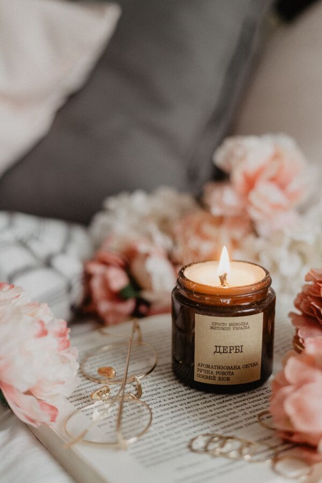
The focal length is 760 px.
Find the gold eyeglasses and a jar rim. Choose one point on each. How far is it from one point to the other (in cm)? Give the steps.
Gold eyeglasses: pixel (111, 401), depth: about 48.3 cm
Jar rim: pixel (224, 290), depth: about 47.4 cm
Offset in the image plane: about 10.1 cm
Depth offset = 48.3 - 47.4 = 0.9 cm
Distance = sqrt(offset in the image plane^2 + depth offset^2) = sqrt(10.1^2 + 0.9^2) = 10.1 cm
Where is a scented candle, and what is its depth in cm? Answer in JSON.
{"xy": [222, 326], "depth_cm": 47.7}
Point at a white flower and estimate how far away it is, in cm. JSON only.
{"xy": [142, 216], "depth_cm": 69.6}
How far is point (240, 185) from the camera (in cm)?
62.6
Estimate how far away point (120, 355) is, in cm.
55.0
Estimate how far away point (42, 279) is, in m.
0.608
